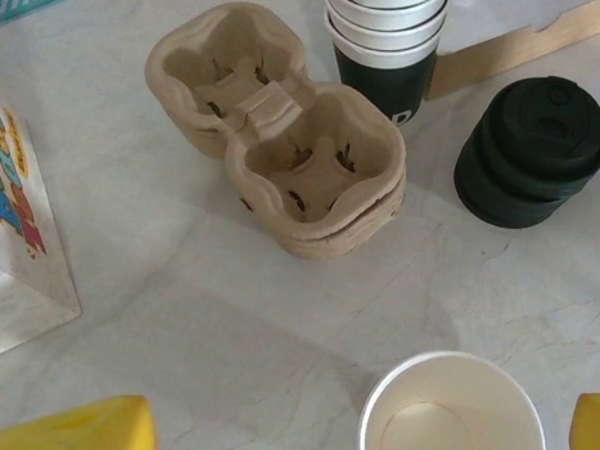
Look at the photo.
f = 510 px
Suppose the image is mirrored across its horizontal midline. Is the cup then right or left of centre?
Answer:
Right
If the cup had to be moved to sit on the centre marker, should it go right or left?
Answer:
Left
